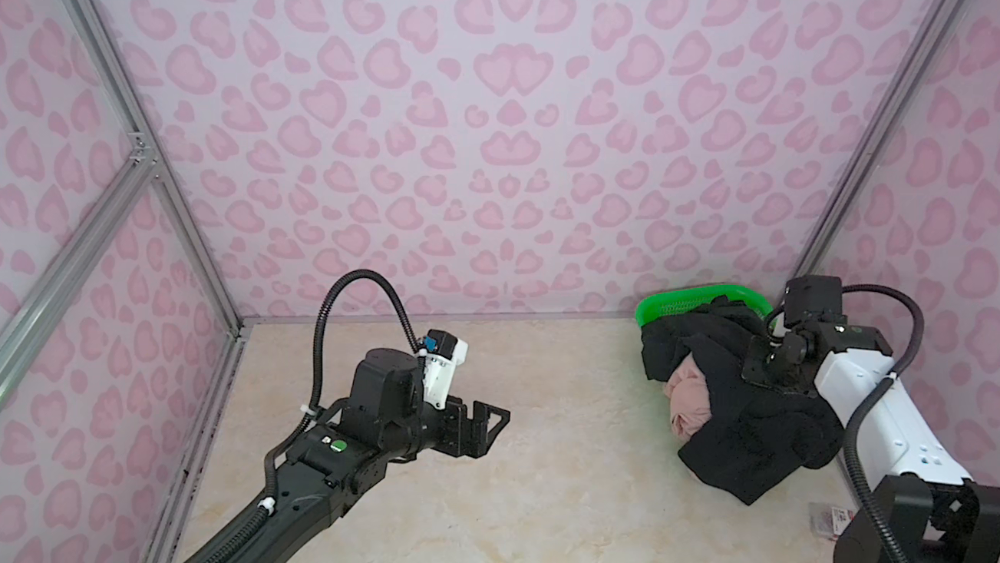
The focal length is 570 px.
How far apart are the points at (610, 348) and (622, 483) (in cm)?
31.2
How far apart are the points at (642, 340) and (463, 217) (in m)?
0.403
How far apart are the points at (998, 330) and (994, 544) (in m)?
0.451
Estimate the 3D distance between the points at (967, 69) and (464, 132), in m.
0.718
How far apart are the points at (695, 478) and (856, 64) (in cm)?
68.1
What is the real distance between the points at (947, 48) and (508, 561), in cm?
98.7
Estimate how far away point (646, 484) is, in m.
0.982
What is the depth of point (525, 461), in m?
1.011
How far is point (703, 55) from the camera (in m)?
0.874
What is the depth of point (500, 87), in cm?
91.1
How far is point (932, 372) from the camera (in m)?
0.865
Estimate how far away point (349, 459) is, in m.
0.560
